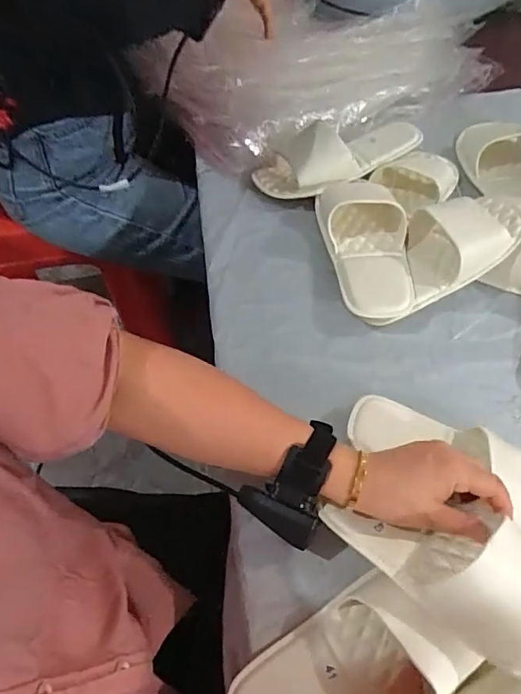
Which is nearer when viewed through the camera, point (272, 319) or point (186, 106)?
point (272, 319)

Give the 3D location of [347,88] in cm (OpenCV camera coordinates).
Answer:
(12.8, -36.9, 75.2)

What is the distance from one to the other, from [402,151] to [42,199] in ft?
1.708

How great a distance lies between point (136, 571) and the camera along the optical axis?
453mm

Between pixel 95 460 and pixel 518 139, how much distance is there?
104.5cm

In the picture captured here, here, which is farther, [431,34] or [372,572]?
[431,34]

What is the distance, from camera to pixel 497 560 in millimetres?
333

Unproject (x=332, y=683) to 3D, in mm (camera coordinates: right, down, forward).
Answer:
(55, 258, 360)

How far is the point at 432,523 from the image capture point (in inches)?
14.78

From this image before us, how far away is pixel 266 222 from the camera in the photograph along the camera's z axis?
26.02 inches

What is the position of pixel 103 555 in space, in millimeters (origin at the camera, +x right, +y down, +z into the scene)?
(-137, 184, 439)

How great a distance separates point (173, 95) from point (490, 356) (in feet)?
1.834

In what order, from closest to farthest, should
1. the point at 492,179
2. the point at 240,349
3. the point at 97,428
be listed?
the point at 97,428, the point at 240,349, the point at 492,179

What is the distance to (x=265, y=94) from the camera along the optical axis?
2.262 feet

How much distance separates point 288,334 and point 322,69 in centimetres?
39.0

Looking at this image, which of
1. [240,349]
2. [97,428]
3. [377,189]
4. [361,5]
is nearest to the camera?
[97,428]

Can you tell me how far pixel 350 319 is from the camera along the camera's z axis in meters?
0.570

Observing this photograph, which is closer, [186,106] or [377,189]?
[377,189]

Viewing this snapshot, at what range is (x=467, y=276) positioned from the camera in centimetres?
56.3

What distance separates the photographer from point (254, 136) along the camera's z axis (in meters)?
0.707

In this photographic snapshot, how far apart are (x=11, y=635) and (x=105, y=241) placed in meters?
0.661

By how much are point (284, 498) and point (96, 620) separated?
17.0 cm

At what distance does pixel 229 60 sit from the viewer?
67.7cm
